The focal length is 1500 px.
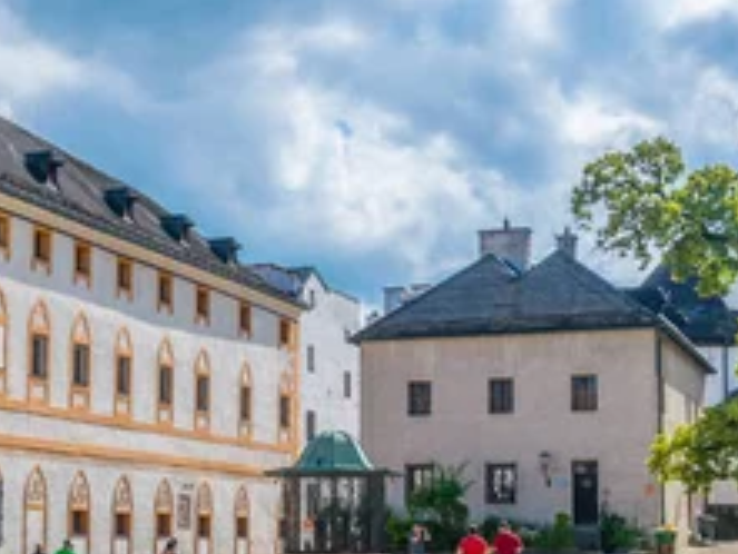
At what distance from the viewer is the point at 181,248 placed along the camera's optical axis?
4530cm

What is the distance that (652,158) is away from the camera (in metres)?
40.1

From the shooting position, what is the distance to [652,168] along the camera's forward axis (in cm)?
4003

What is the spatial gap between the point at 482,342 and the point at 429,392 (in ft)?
8.19

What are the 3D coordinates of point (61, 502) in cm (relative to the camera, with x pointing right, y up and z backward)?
(-786, -576, -3756)

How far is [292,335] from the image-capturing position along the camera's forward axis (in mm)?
52309

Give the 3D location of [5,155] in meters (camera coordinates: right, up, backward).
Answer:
(-9.54, 3.19, -38.96)

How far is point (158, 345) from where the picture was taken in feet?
142

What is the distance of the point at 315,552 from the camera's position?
31.1 meters

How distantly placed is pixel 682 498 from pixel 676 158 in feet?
52.8

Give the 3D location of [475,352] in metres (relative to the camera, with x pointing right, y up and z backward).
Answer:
(3.54, -2.55, -50.67)

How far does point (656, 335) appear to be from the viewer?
49.1 m

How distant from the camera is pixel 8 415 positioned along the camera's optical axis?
1406 inches

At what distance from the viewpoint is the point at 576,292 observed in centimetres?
5071
